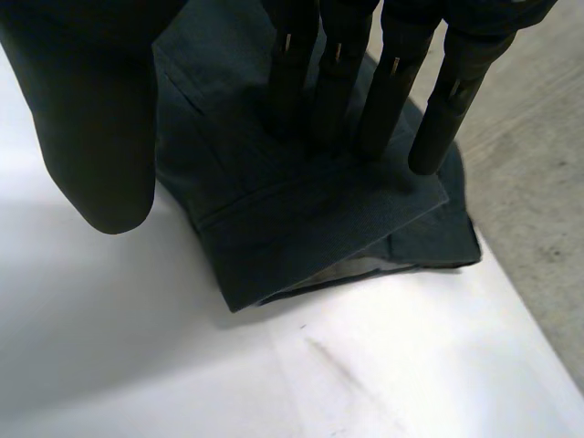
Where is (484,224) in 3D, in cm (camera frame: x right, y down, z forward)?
(32.9, 1.5, 60.3)

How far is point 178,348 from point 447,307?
0.260 m

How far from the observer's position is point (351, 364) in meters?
0.196

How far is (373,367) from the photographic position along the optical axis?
0.681 ft

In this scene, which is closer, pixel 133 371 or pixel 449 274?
pixel 133 371

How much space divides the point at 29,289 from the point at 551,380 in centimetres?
54.1

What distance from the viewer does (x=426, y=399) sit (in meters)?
0.227

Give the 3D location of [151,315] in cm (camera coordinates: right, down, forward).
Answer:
(-5.4, 3.9, 14.2)

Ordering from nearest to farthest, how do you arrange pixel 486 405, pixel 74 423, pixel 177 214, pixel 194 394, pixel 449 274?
pixel 74 423 → pixel 194 394 → pixel 177 214 → pixel 486 405 → pixel 449 274

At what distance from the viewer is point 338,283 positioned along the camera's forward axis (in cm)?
22.7

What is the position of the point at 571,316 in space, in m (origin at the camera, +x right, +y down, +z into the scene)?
(0.411, 0.146, 0.518)

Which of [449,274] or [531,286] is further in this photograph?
[531,286]

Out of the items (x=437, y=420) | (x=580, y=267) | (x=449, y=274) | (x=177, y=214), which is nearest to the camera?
(x=177, y=214)

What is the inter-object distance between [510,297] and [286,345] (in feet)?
1.538

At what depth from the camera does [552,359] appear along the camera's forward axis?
1.608 ft

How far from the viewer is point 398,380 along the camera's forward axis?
21.6 centimetres

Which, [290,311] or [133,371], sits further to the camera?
[290,311]

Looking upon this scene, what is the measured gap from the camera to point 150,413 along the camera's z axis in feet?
0.399

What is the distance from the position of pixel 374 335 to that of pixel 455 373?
9.6cm

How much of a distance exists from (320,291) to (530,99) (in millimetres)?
563

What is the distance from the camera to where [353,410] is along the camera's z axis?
0.180 meters

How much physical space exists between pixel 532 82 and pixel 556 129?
0.283 ft

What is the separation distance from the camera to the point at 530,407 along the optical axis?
334 mm
